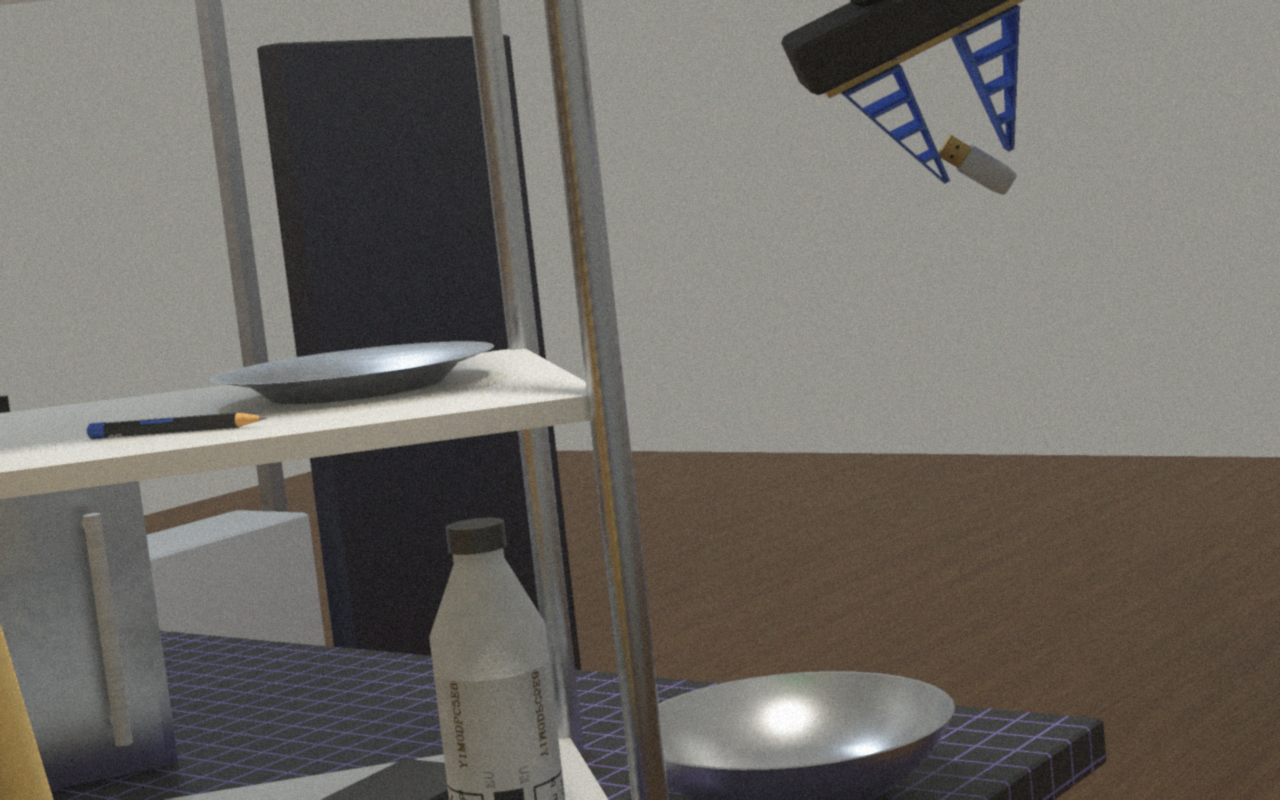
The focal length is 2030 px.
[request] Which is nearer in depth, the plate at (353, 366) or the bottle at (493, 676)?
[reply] the bottle
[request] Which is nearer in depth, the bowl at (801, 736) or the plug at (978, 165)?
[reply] the plug
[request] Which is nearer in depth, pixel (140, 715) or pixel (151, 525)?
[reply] pixel (140, 715)
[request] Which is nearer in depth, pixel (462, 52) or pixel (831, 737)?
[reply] pixel (831, 737)
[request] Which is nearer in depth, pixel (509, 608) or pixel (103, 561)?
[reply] pixel (509, 608)
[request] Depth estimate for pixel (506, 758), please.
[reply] 1.03 m
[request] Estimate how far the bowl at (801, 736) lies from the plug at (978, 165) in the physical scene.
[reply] 0.42 m
